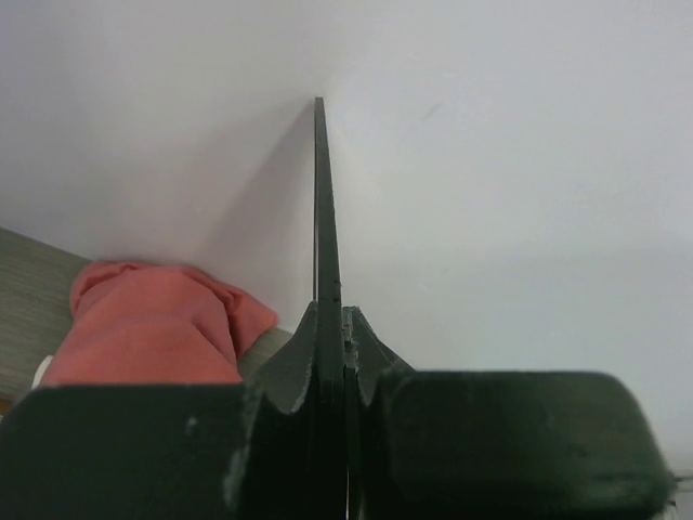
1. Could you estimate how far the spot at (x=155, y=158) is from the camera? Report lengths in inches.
around 14.8 inches
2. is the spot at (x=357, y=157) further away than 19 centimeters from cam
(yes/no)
yes
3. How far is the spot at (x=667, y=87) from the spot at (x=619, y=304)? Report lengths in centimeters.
around 24.2 centimeters
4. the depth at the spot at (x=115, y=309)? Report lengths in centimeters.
around 43.2 centimeters
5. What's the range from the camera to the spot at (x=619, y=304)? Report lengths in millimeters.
around 429 millimeters
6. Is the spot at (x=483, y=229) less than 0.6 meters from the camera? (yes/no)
yes
